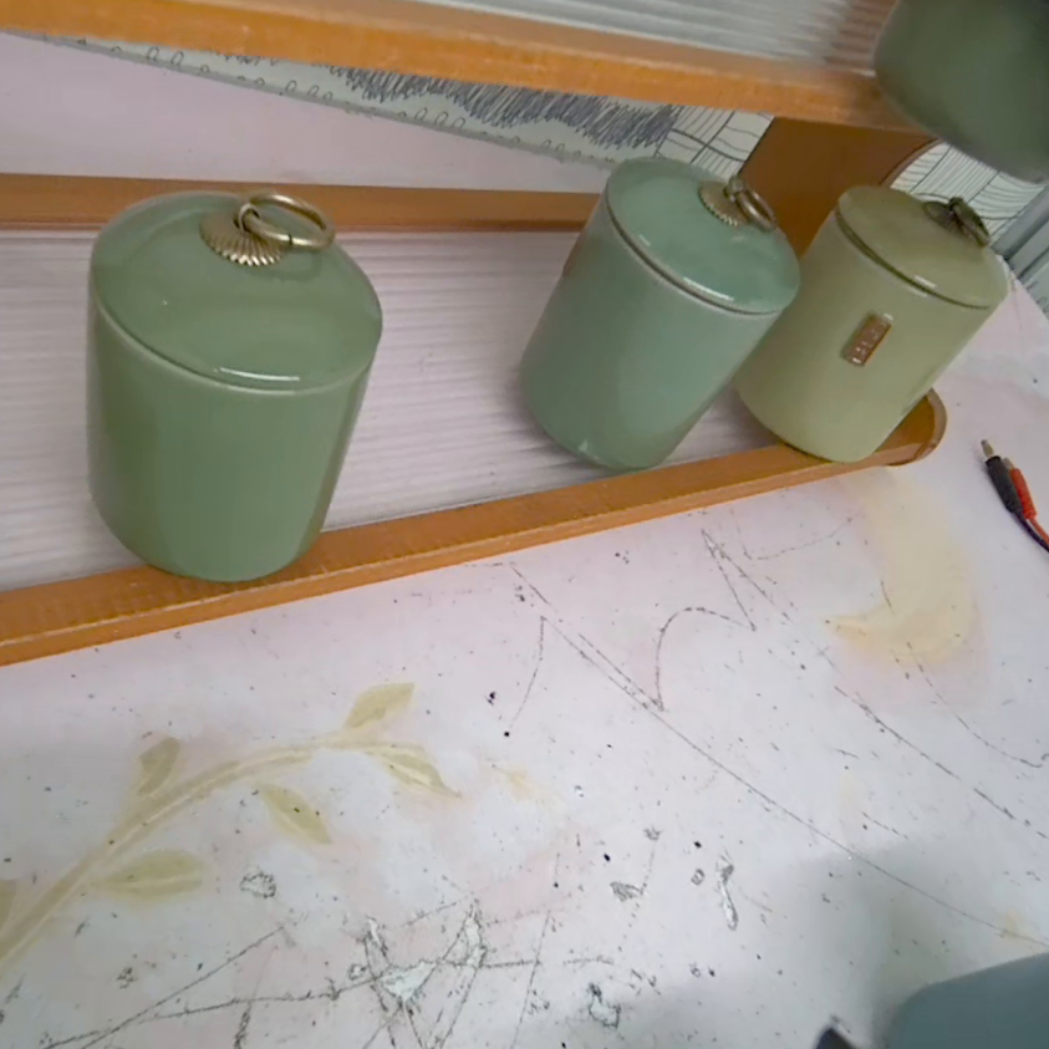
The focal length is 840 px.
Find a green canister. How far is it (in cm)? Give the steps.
Location: (234, 307)
Opposite edges: (87, 387), (363, 387)
Apparent size = 363 - 87 = 276 px
True size ≈ 7.0 cm
Depth = focal length · true size / apparent size = 840 · 7.0 / 276 = 21.3 cm
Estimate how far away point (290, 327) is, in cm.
20.6
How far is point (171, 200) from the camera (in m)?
0.217
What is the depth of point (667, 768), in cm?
31.2
